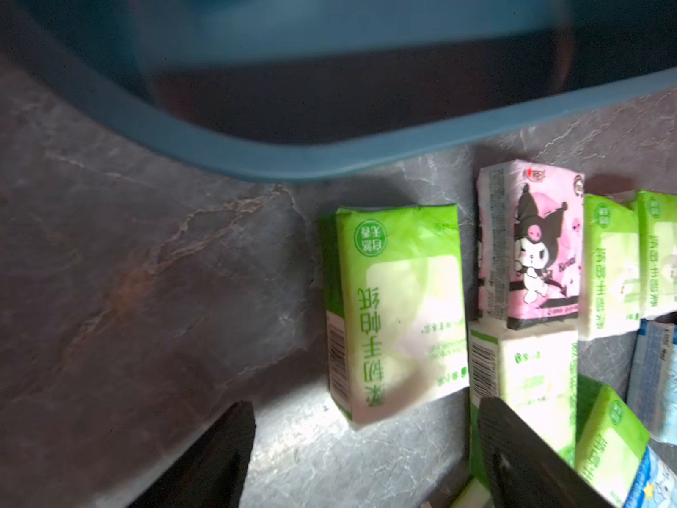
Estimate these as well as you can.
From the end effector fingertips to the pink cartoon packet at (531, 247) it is 9.7 cm.
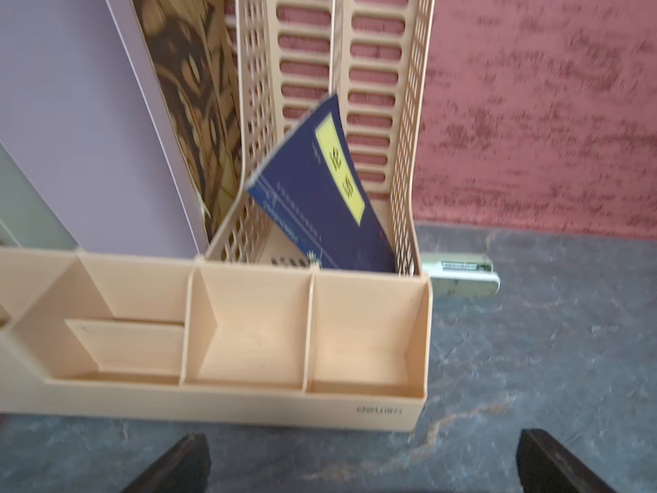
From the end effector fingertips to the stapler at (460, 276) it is 27.1 cm.
